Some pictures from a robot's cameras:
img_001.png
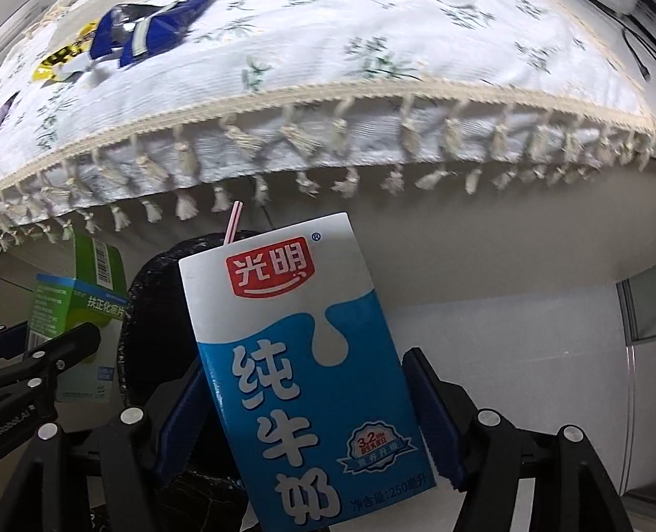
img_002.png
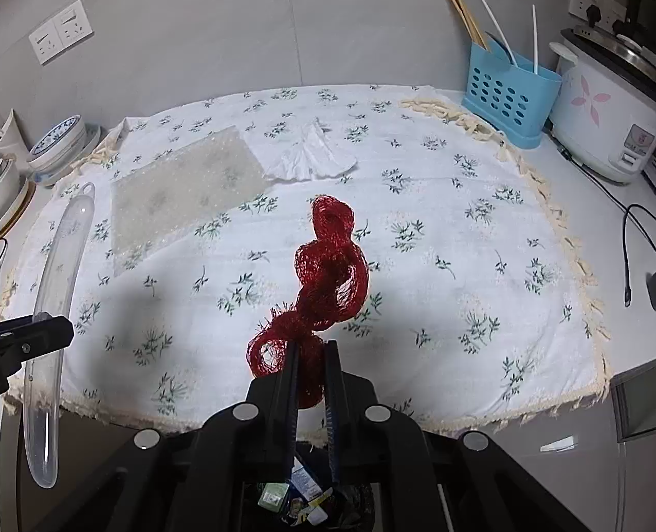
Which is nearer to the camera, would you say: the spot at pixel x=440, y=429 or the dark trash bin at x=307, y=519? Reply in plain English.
Of the spot at pixel x=440, y=429 and the dark trash bin at x=307, y=519, nearest the camera position is the spot at pixel x=440, y=429.

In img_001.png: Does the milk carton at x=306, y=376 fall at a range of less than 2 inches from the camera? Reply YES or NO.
NO

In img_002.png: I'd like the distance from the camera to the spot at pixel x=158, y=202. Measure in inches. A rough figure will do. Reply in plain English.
Looking through the camera, the spot at pixel x=158, y=202 is about 15 inches away.

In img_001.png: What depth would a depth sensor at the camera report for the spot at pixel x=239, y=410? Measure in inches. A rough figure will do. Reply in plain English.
The camera is separated from the spot at pixel x=239, y=410 by 4 inches.

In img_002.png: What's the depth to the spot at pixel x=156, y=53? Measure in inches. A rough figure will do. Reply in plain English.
The distance between the lens and the spot at pixel x=156, y=53 is 17 inches.

